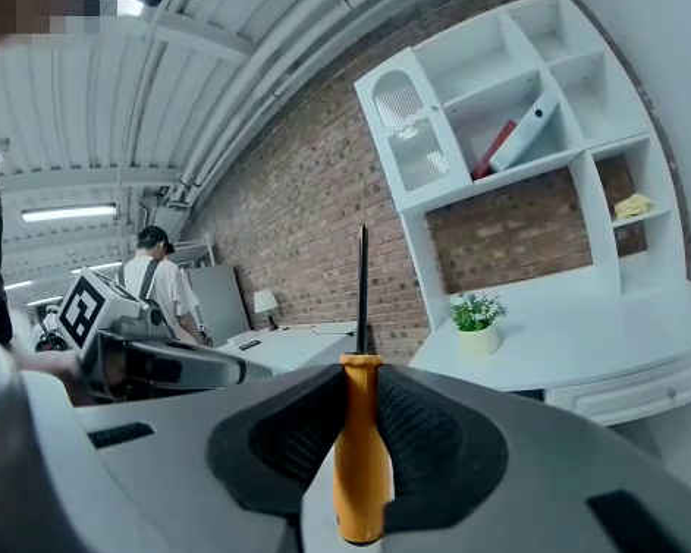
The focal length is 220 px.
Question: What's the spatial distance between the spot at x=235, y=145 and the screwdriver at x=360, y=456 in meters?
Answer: Roughly 2.38 m

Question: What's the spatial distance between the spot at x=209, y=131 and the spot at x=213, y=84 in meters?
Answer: Roughly 0.44 m

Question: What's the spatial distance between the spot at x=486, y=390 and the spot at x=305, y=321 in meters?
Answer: Roughly 1.85 m

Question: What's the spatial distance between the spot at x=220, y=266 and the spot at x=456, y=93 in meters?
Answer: Roughly 2.53 m

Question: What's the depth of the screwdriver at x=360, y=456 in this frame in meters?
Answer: Roughly 0.10 m

